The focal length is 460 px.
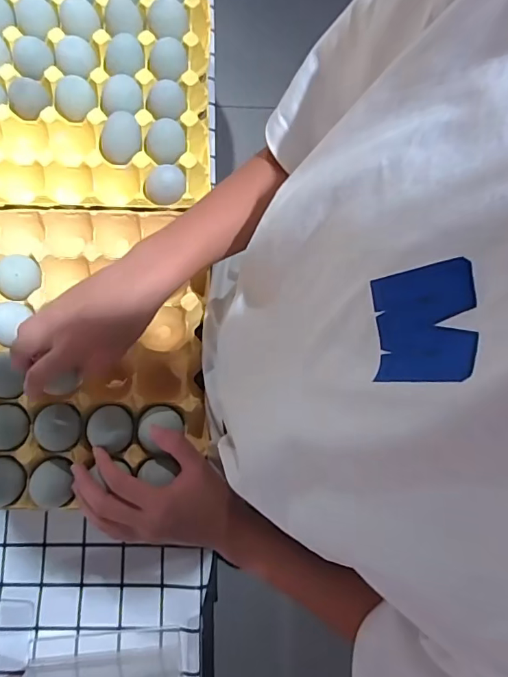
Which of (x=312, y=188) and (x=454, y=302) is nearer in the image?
(x=454, y=302)

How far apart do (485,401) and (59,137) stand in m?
0.469

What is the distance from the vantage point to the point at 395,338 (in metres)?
0.227

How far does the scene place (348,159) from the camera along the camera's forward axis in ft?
0.836

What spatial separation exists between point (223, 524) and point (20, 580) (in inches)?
9.27

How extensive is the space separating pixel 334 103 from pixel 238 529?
0.341m

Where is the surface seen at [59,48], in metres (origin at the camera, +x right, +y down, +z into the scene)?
(-0.210, -0.308, 0.456)

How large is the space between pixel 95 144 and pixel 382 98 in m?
0.345

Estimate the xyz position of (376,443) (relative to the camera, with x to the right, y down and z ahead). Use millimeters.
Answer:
(51, 47, 214)

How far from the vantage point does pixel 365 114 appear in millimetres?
250

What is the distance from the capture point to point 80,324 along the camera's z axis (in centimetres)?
32.8

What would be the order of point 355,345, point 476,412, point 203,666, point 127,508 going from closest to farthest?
point 476,412, point 355,345, point 127,508, point 203,666

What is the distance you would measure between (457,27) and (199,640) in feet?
1.681

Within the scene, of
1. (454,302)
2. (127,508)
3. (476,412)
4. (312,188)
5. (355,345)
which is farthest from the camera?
(127,508)

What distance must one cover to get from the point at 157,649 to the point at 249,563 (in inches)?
6.00

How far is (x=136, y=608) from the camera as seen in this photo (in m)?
0.453

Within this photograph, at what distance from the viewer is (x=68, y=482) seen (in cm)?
38.7

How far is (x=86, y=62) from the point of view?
0.468 meters

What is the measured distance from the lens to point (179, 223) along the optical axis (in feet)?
1.205

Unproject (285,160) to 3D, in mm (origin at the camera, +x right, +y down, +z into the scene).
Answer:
(20, -139, 364)

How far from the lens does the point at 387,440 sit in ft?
0.690

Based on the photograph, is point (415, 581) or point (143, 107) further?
point (143, 107)

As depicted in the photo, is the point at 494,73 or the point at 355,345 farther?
the point at 355,345
